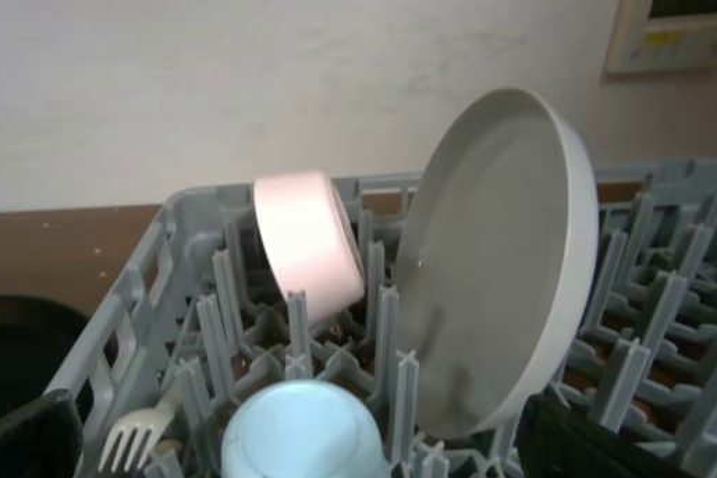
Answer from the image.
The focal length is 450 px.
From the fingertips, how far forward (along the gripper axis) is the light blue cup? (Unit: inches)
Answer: 1.8 in
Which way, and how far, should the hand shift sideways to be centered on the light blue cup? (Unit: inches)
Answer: 0.1 in to the right
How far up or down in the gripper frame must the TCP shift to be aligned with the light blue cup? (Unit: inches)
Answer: 2.3 in down
